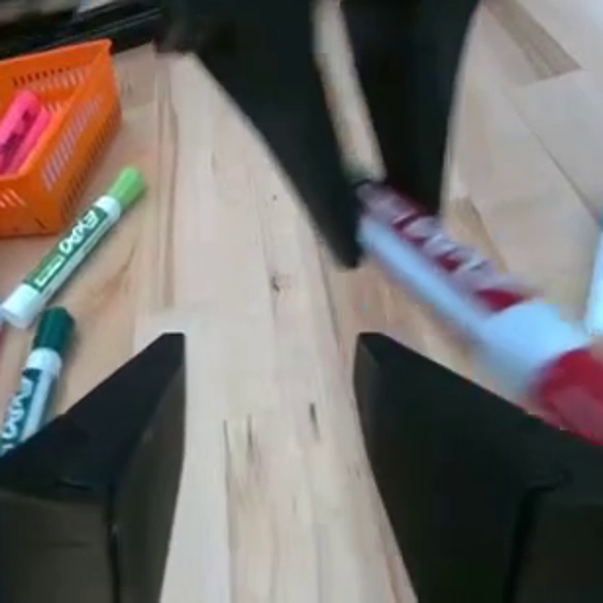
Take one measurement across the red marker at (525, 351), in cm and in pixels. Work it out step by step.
Physical size ≈ 1.5 cm
Edge pixels: (504, 381), (556, 312)
Size in pixels = √((556 - 504)² + (381 - 312)²) = 86 px
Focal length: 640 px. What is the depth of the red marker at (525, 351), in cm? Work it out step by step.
Depth = focal length × physical size / size in pixels = 640 × 1.5 / 86 = 11.2 cm
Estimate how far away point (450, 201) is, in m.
0.316
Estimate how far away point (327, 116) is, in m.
0.146
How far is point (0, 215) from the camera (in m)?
0.389
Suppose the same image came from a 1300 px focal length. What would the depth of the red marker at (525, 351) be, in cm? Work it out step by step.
Depth = focal length × physical size / size in pixels = 1300 × 1.5 / 86 = 22.7 cm
